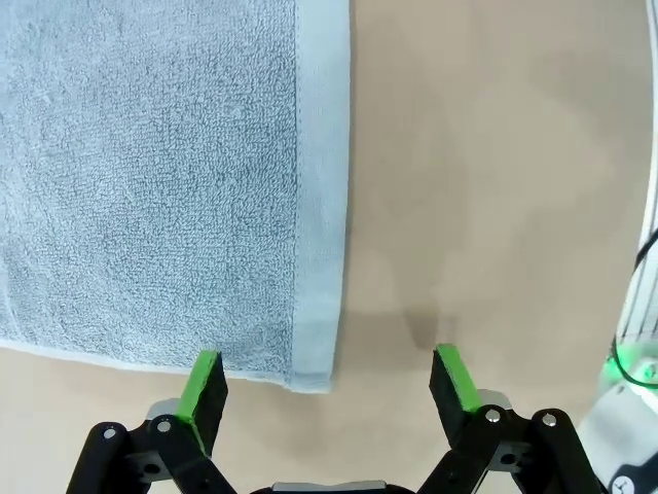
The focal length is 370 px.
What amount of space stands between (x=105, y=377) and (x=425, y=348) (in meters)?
0.162

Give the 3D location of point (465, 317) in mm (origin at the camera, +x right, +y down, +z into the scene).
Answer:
(58, 26, 149)

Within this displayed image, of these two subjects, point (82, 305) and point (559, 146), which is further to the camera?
point (82, 305)

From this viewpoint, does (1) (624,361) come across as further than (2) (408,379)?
Yes

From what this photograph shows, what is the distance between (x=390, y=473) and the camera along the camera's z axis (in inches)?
7.30

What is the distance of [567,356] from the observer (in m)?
0.156

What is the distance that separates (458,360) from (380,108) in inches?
3.61

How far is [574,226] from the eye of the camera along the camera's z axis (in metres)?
0.134

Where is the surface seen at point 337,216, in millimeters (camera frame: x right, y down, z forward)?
(4, -14, 135)

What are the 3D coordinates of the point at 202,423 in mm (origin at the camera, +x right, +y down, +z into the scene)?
(-39, 53, 104)

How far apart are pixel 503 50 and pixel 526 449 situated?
5.21 inches

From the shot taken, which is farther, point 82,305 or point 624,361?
point 624,361

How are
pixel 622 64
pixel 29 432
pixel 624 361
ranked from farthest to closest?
pixel 624 361
pixel 29 432
pixel 622 64

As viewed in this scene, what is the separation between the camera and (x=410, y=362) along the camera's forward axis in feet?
0.515

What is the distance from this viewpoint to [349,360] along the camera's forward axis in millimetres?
157

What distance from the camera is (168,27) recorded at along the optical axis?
0.110 metres

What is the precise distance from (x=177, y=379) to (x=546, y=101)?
0.661 feet

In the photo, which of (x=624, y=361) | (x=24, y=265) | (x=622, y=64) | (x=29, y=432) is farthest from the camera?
(x=624, y=361)

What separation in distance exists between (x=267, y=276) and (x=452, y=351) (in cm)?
7.5

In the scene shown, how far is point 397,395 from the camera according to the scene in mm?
164

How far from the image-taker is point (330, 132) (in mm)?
125

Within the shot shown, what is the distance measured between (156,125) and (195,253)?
5.2 centimetres

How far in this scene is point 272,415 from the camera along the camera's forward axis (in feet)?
0.556
